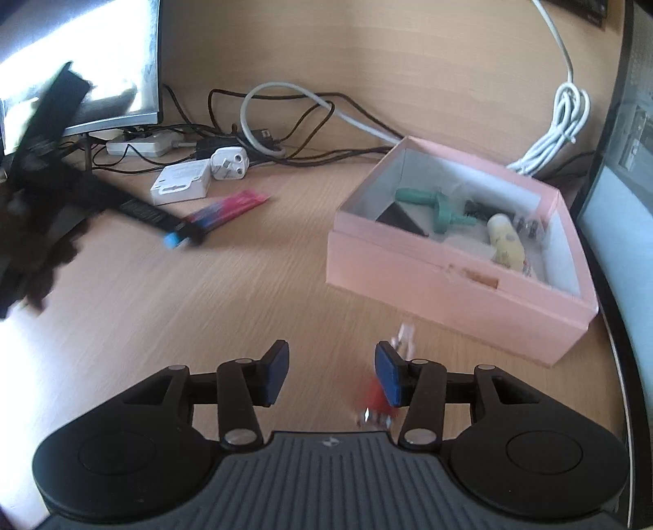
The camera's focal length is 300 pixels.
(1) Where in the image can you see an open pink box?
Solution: [429, 277]
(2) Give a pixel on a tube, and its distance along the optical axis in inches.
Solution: [235, 207], 12.1 inches
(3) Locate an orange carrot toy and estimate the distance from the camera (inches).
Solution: No orange carrot toy in this image.
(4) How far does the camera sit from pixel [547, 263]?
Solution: Approximately 10.0 inches.
